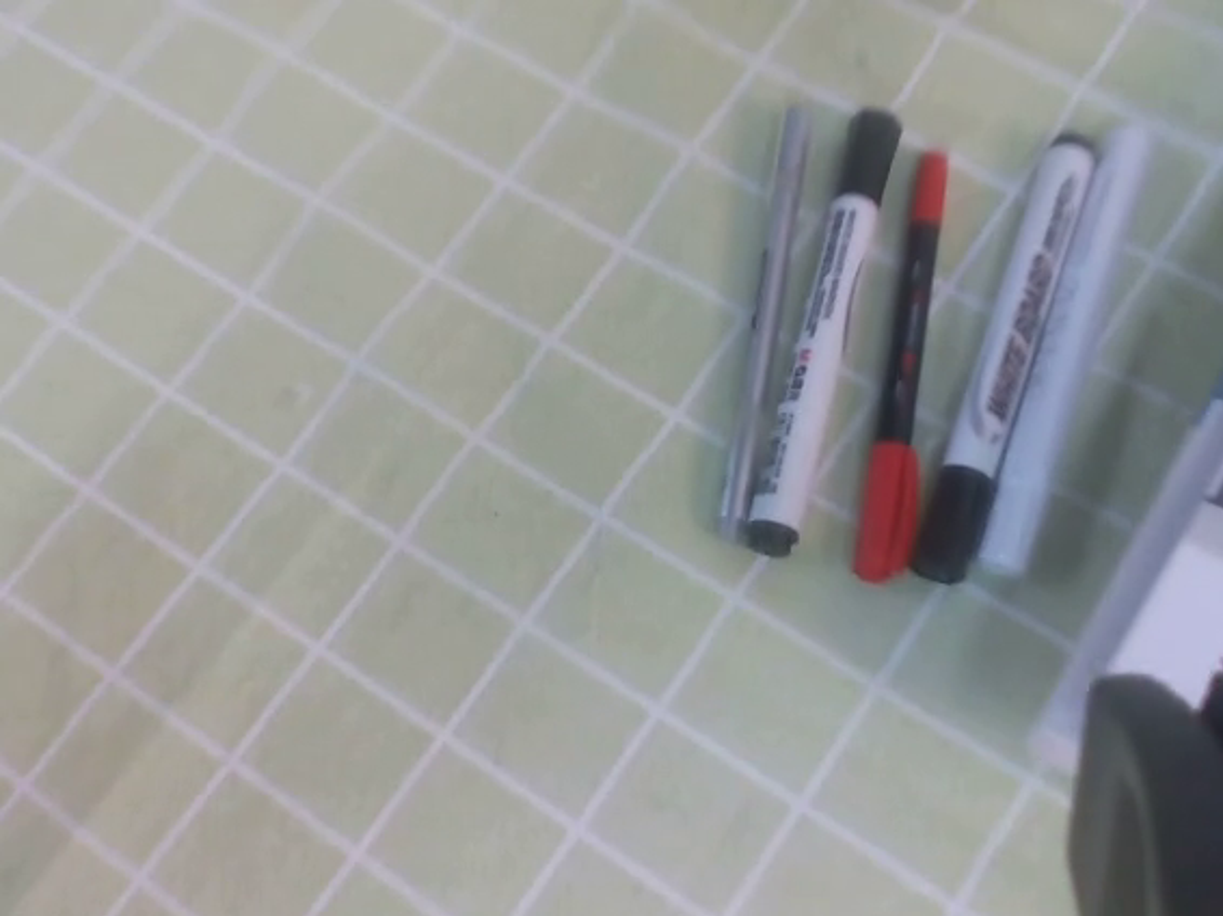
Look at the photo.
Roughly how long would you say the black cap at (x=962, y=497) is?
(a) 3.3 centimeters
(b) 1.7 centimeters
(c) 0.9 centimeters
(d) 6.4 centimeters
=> a
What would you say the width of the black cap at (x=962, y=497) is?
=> 1.7 centimeters
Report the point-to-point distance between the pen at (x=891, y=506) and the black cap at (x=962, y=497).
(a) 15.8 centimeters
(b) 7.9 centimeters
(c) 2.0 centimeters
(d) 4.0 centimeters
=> c
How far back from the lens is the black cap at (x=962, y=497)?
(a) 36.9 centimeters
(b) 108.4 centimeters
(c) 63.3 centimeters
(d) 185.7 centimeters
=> a
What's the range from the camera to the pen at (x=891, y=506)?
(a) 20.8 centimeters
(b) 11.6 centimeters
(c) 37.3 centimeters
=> c
